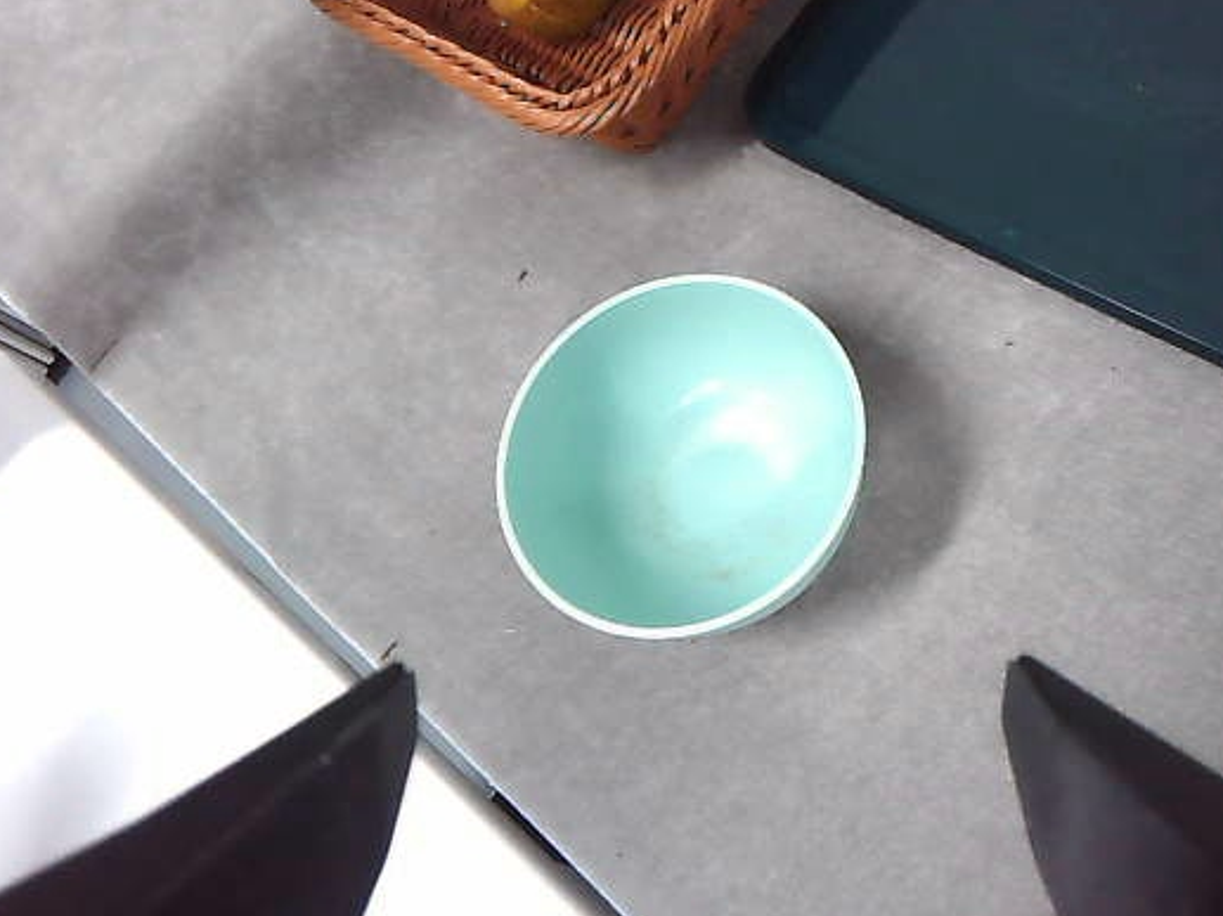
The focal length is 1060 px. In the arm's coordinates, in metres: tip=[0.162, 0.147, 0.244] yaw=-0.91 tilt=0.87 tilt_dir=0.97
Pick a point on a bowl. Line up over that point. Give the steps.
Bowl: pixel (684, 455)
Going straight down, the gripper lands at: (960, 854)
Error right in the image ≈ -0.084 m
Error up in the image ≈ 0.135 m
Image right, in the arm's axes = (cos(yaw), sin(yaw)) = (cos(-0.91), sin(-0.91)) = (0.614, -0.790)
Image up, in the arm's axes = (-sin(yaw), cos(yaw)) = (0.790, 0.614)
Move = error right × image right + error up × image up = -0.084 × (0.614, -0.790) + 0.135 × (0.790, 0.614) = (0.055, 0.149) m
New position = tip + move = (0.162, 0.147) + (0.055, 0.149) = (0.217, 0.296) m
Length of the move = √(0.055² + 0.149²) = 0.159 m
Lined up before the move (within 0.02 m)? 0.159 ≥ 0.02, so no
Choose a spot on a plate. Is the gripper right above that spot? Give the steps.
Plate: pixel (1117, 112)
Going straight down, the gripper lands at: (960, 854)
Error right in the image ≈ 0.080 m
Error up in the image ≈ 0.245 m
Image right, in the arm's axes = (cos(yaw), sin(yaw)) = (cos(-0.91), sin(-0.91)) = (0.614, -0.790)
Image up, in the arm's axes = (-sin(yaw), cos(yaw)) = (0.790, 0.614)
Move = error right × image right + error up × image up = 0.080 × (0.614, -0.790) + 0.245 × (0.790, 0.614) = (0.243, 0.087) m
New position = tip + move = (0.162, 0.147) + (0.243, 0.087) = (0.405, 0.234) m
Length of the move = √(0.243² + 0.087²) = 0.258 m
Lined up (within 0.02 m)? 0.258 ≥ 0.02, so no
